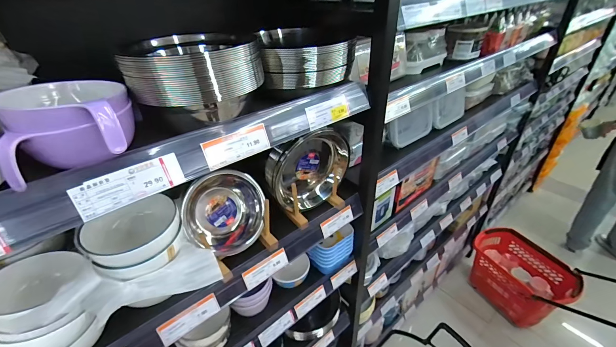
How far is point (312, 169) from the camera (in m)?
0.58
